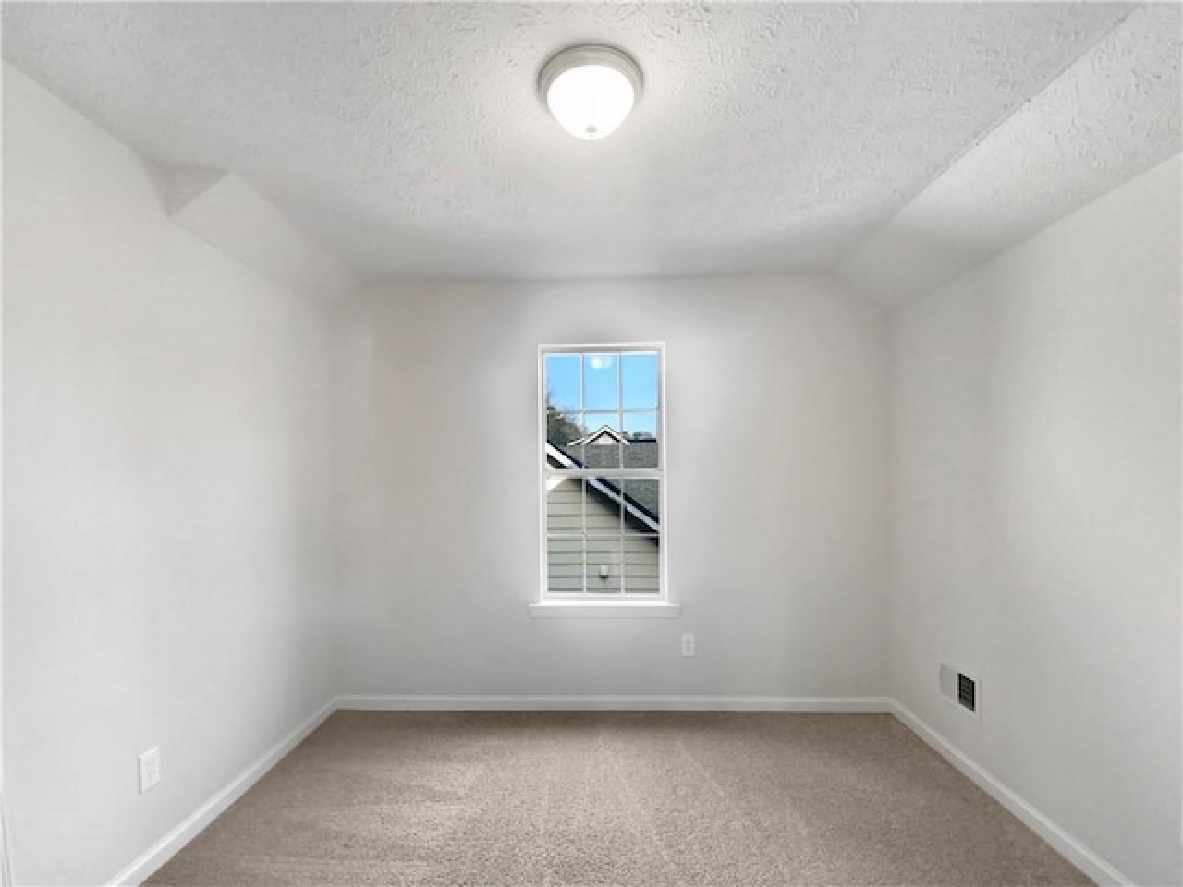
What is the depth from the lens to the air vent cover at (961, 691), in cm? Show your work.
Opposite edges: (940, 664), (977, 712)
Real size across the view ≈ 27.3 cm
Size in the image = √((977 - 940)² + (712 - 664)²) = 61 px
Focal length ≈ 600 px
Distance = focal length · real size / size in the image = 600 · 27.3 / 61 = 268.5 cm
